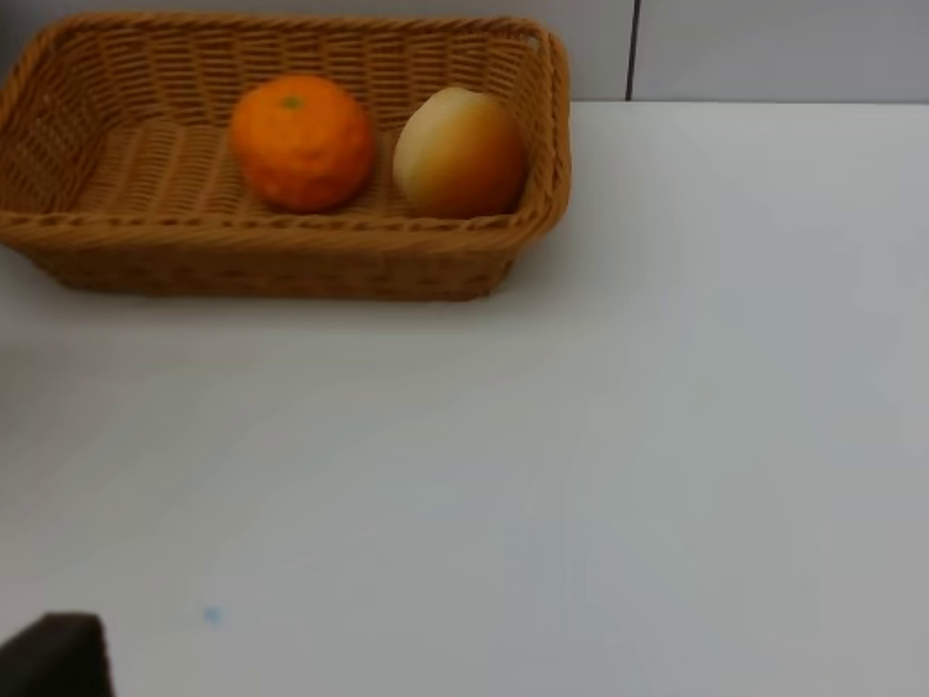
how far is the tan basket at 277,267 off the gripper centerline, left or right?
4.2 in to the left

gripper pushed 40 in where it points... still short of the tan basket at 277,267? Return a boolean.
false

